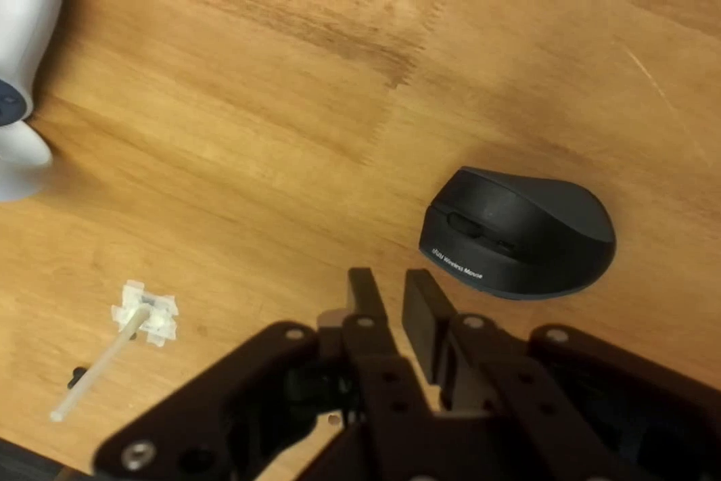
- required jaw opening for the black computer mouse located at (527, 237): 0.07 m
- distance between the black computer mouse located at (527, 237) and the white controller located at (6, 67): 0.29 m
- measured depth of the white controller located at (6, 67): 0.27 m
